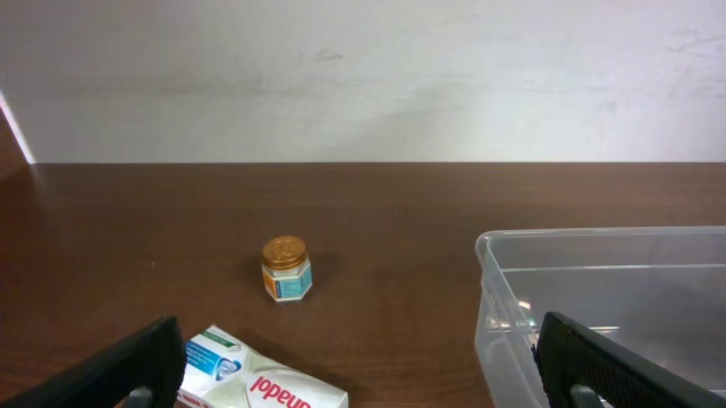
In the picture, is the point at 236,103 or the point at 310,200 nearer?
the point at 310,200

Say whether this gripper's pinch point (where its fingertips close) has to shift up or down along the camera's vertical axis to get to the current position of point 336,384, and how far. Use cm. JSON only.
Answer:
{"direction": "down", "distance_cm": 9.9}

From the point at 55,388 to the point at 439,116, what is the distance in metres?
0.588

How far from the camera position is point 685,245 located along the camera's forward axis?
0.272m

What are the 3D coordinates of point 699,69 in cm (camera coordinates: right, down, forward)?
(51.5, -20.8, 56.1)

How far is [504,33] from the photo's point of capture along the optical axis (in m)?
0.536

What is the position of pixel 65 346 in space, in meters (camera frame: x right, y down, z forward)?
(-0.246, 0.116, 0.300)

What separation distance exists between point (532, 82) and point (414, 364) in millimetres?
478

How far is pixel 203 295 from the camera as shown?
35.3 cm

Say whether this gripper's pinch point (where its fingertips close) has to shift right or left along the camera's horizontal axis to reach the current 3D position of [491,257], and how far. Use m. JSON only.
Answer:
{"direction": "right", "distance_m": 0.086}

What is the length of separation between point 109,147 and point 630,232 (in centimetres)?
72.7

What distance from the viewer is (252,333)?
1.024 feet

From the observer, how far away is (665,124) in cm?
60.3

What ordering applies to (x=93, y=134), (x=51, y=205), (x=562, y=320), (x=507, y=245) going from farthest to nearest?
(x=93, y=134), (x=51, y=205), (x=507, y=245), (x=562, y=320)

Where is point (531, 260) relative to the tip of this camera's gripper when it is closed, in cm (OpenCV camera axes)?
(12.8, 0.8, 18.4)

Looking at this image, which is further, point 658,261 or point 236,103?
point 236,103

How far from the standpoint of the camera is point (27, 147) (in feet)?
2.023

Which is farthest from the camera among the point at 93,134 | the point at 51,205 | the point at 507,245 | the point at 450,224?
the point at 93,134

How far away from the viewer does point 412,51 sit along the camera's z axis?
0.547 metres

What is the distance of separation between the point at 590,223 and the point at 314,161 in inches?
16.51

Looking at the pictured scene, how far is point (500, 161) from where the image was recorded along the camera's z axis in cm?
63.4

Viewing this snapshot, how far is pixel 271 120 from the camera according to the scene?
59.7 cm

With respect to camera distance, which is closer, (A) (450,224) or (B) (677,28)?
(A) (450,224)

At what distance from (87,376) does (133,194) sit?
55.1 cm

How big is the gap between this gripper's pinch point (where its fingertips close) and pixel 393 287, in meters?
0.274

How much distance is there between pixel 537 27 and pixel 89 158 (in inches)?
29.59

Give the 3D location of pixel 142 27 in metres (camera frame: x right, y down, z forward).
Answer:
(-0.322, -0.258, 0.530)
